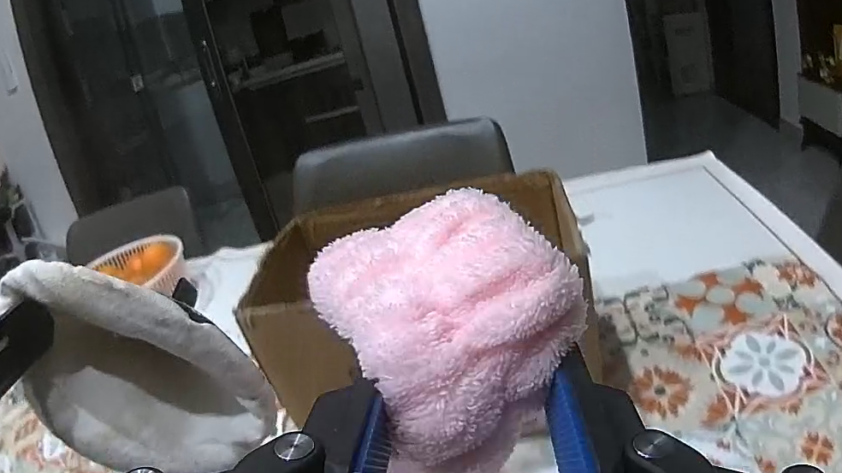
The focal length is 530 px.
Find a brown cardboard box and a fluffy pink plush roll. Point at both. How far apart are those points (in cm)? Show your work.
Brown cardboard box: at (302, 357), depth ≈ 32.8 cm
Fluffy pink plush roll: at (454, 306), depth ≈ 10.6 cm
Offset across the image ≈ 13.4 cm
Depth offset = 32.8 − 10.6 = 22.2 cm
Total distance = √(offset across the image² + depth offset²) = √(13.4² + 22.2²) = 25.9 cm
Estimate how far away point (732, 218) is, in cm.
56.7
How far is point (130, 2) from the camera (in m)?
1.51
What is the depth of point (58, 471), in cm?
37.9
